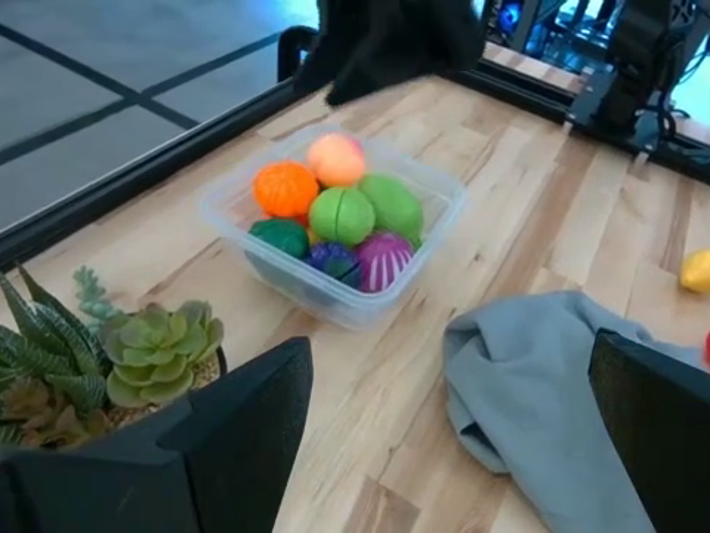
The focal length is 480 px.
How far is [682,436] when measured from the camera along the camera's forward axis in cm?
7.0

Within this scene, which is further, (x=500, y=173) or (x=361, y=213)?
(x=500, y=173)

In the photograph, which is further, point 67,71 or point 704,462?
point 67,71

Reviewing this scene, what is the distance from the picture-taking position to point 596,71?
0.71 metres

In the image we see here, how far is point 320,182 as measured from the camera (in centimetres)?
41.8

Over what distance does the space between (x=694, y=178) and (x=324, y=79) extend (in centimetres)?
51.3

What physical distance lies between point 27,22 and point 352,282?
2938 mm

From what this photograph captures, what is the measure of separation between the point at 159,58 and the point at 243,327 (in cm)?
245.3

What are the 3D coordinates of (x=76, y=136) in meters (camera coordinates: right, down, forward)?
(-1.056, -0.493, 1.937)

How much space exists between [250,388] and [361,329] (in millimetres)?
312

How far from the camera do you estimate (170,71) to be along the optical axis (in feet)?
7.70

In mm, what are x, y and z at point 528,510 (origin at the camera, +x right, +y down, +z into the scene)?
(113, 158, 299)

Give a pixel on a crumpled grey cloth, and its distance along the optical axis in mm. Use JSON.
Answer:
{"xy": [562, 376], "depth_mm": 318}

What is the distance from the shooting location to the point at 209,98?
7.278 feet

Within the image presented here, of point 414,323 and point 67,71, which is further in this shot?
point 67,71

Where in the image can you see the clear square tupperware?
(333, 222)

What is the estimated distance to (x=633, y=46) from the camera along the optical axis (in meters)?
0.54

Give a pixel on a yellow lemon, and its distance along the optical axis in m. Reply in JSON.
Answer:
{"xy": [707, 270], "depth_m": 0.426}

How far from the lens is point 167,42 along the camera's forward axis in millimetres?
2554

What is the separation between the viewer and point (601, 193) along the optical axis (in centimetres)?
54.8
